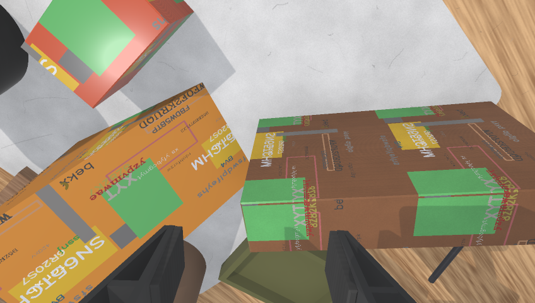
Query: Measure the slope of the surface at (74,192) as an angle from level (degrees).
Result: 44°
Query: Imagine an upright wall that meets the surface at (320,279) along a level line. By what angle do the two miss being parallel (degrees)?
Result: 90°
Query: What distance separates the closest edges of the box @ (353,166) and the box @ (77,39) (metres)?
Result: 0.09 metres
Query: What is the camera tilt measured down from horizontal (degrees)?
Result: 60°
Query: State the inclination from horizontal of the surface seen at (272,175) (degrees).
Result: 90°
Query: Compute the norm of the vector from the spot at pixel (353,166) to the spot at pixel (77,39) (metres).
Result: 0.19 metres
